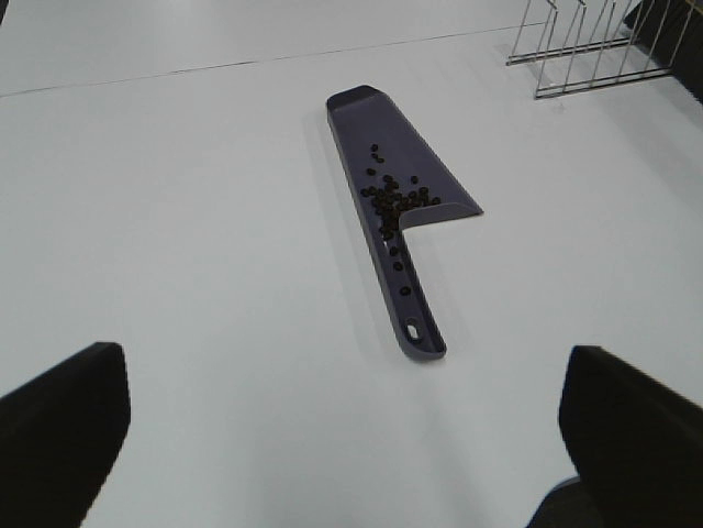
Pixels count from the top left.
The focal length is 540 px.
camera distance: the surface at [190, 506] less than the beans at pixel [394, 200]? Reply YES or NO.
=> YES
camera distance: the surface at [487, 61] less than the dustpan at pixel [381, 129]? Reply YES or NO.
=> NO
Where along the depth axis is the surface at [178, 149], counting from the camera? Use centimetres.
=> 54.2 centimetres
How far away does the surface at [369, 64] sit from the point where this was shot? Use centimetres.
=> 63.8 centimetres
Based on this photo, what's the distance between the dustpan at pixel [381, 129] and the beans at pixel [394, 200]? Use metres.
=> 0.101 metres
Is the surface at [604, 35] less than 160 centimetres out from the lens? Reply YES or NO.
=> YES
